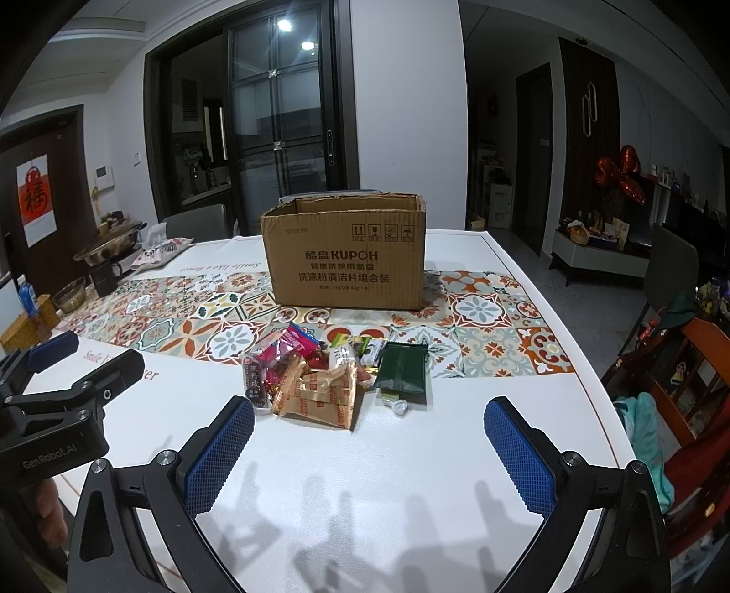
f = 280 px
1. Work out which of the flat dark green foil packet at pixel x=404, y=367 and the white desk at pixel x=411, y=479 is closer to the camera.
the white desk
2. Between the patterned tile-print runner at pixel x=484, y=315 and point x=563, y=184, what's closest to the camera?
the patterned tile-print runner at pixel x=484, y=315
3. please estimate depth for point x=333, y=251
about 14.9 inches
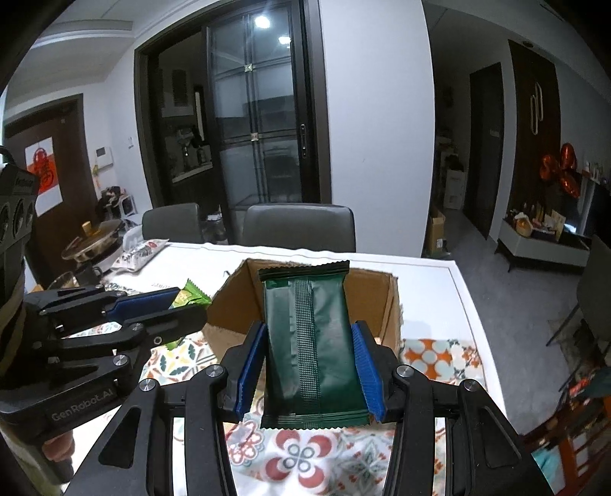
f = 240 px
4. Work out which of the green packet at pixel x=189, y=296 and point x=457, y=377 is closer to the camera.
the green packet at pixel x=189, y=296
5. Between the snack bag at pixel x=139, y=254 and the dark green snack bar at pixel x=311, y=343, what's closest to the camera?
the dark green snack bar
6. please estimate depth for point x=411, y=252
about 56.3 inches
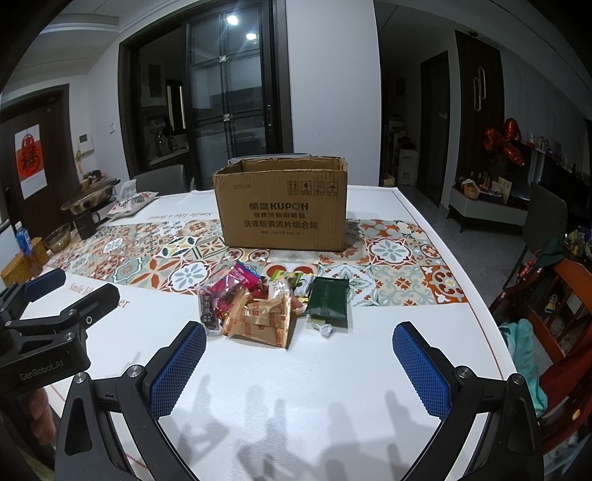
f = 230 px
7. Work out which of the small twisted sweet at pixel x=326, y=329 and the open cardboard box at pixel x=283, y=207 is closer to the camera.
the small twisted sweet
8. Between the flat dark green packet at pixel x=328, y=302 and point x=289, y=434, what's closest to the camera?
point x=289, y=434
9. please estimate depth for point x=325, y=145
about 55.0 inches
